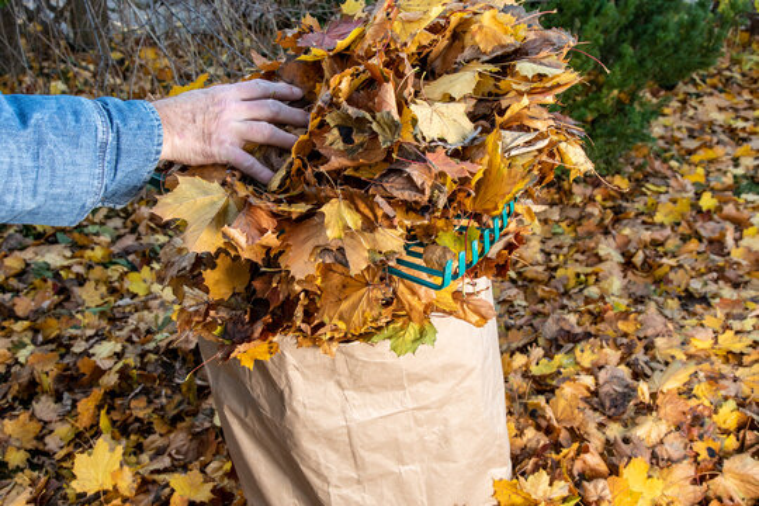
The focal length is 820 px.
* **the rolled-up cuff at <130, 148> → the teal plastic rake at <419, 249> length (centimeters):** 38.8
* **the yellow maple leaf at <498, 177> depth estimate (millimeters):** 1012
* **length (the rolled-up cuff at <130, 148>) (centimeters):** 13.5
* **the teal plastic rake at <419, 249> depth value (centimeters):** 106.1
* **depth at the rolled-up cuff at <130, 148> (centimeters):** 104.0
